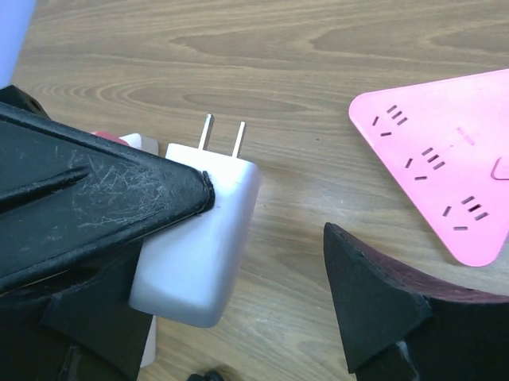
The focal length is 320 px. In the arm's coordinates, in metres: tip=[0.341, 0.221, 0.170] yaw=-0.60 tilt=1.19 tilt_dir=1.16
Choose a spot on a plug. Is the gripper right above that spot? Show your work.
Plug: at (199, 238)
Spot straight below the gripper: (244, 233)
Gap right in the picture ≈ 0.009 m (measured in the arm's xy plane; from this camera angle, the point appears left of the landing spot)
Gap up in the picture ≈ -0.008 m
Picture right, in the arm's axes = (cos(yaw), sin(yaw)) = (cos(-0.60), sin(-0.60)) = (0.825, -0.565)
Picture up, in the arm's axes = (-sin(yaw), cos(yaw)) = (0.565, 0.825)
Move = gap right * picture right + gap up * picture up = 0.009 * (0.825, -0.565) + (-0.008) * (0.565, 0.825) = (0.003, -0.012) m
New position = tip + move = (0.341, 0.221) + (0.003, -0.012) = (0.344, 0.209) m
Length of the move = sqrt(0.003^2 + (-0.012)^2) = 0.012 m
Lined up (within 0.02 m)? 0.012 < 0.02, so yes
